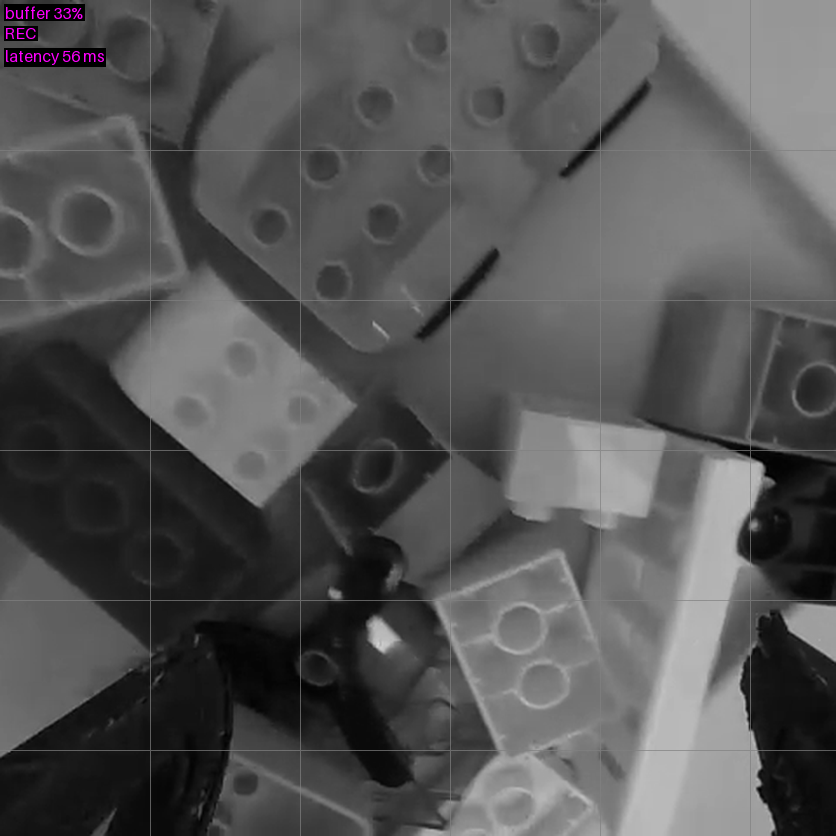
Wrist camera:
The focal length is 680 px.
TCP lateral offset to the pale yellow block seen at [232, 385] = 52 mm to the left
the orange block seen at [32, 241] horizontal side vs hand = Left
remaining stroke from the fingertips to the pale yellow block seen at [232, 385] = 66 mm
